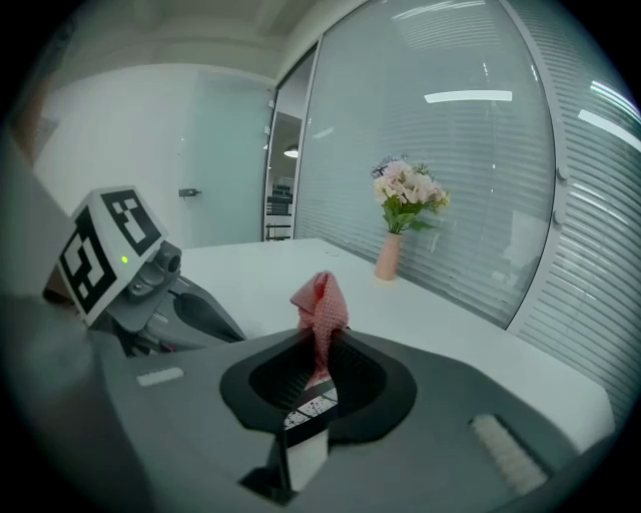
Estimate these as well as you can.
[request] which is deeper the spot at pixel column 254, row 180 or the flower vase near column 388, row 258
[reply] the spot at pixel column 254, row 180
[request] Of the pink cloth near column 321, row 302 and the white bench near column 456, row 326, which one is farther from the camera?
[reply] The white bench is the more distant one.
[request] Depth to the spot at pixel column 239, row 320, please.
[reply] It's roughly 20.8 centimetres from the lens.
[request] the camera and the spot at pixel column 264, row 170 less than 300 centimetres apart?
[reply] yes
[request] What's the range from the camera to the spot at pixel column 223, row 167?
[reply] I'd estimate 130.8 centimetres.
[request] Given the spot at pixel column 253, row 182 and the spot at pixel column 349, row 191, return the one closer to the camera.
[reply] Looks like the spot at pixel column 349, row 191.
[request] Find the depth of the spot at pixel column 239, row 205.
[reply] Roughly 154.3 centimetres.
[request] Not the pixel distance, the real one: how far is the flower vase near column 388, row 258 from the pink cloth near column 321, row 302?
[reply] That's roughly 32.6 centimetres.
